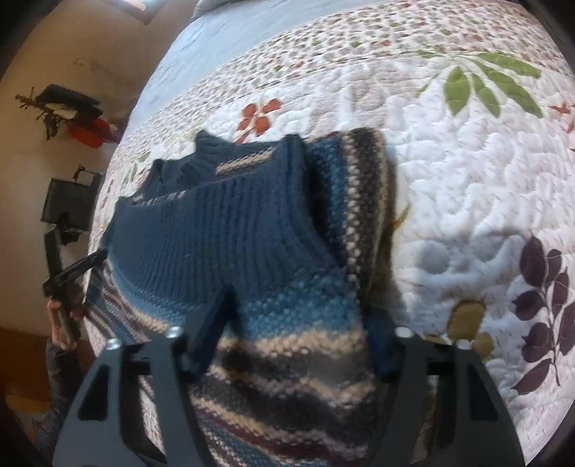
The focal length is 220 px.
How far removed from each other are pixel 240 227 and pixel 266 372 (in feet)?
0.235

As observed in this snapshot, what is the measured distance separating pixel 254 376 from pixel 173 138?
37.5 centimetres

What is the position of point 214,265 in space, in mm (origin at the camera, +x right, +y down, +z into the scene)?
(-41, 16, 114)

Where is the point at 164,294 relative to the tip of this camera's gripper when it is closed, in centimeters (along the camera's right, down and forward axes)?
(-9.0, 0.5, 0.4)

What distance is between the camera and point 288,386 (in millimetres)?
80

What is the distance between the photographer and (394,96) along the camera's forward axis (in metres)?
0.127

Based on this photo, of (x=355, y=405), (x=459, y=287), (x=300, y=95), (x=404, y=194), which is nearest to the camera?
(x=355, y=405)

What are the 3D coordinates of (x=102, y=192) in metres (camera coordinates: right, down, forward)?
(-0.698, -0.164, 0.586)

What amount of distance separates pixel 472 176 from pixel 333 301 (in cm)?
10.5

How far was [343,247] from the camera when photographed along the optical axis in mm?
91

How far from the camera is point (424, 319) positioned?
0.091m

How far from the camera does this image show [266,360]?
0.282 ft

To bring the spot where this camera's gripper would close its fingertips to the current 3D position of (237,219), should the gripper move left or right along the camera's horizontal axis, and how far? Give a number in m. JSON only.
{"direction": "left", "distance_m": 0.028}

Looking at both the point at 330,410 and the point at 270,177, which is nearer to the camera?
the point at 330,410

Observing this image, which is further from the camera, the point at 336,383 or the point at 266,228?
the point at 266,228

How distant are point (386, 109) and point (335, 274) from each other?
129 millimetres

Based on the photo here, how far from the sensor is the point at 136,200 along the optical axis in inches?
11.55

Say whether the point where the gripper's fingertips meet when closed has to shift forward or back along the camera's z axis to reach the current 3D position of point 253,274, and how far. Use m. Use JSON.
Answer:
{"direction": "back", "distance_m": 0.031}

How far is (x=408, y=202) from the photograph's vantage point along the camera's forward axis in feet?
0.361

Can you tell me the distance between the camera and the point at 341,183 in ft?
0.319

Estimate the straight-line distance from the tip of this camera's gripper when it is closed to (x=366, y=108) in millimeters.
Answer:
144

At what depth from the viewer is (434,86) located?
0.108 metres

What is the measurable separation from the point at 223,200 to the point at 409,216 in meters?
0.104

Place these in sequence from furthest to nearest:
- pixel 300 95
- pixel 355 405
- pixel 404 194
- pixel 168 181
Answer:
pixel 168 181
pixel 300 95
pixel 404 194
pixel 355 405

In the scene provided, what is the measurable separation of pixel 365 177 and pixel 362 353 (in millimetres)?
75

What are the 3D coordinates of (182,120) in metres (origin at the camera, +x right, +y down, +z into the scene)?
(-0.198, -0.213, 0.330)

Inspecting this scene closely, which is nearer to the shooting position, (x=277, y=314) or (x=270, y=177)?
(x=277, y=314)
